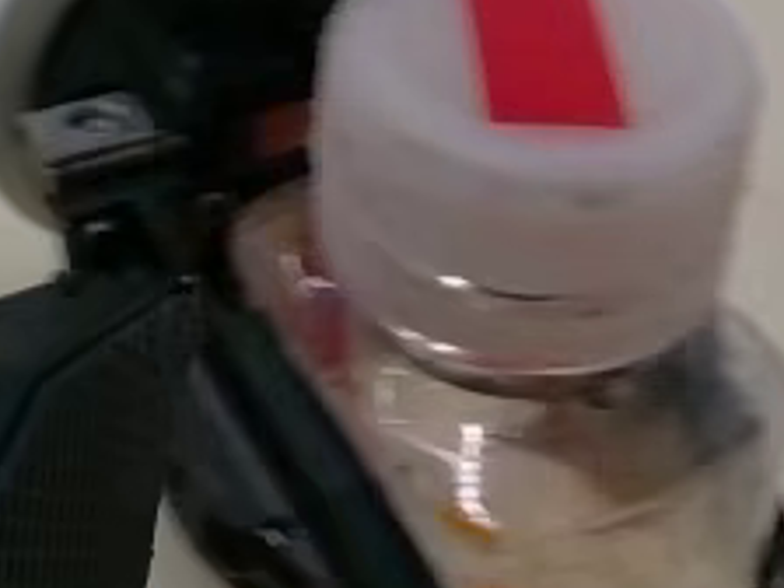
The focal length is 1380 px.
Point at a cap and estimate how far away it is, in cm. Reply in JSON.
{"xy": [533, 117], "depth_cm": 12.3}
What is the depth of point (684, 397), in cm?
14.0
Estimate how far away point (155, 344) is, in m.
0.093
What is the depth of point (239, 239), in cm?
16.6
